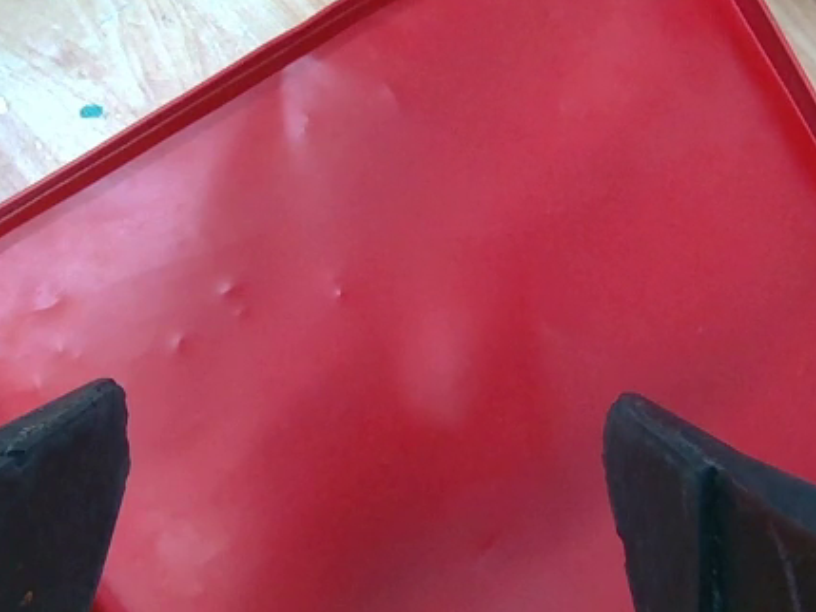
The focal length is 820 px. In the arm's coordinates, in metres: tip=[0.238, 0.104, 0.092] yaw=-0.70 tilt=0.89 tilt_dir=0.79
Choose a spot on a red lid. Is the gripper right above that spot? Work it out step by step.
Red lid: at (455, 331)
Spot straight below the gripper: (351, 374)
Error right in the image ≈ 0.028 m
Error up in the image ≈ 0.012 m
Image right, in the arm's axes = (cos(yaw), sin(yaw)) = (cos(-0.70), sin(-0.70)) = (0.765, -0.644)
Image up, in the arm's axes = (-sin(yaw), cos(yaw)) = (0.644, 0.765)
Move = error right · image right + error up · image up = 0.028 · (0.765, -0.644) + 0.012 · (0.644, 0.765) = (0.029, -0.009) m
New position = tip + move = (0.238, 0.104) + (0.029, -0.009) = (0.267, 0.095) m
Length of the move = √(0.029² + (-0.009)²) = 0.030 m
Lined up (within 0.02 m)? 0.030 ≥ 0.02, so no
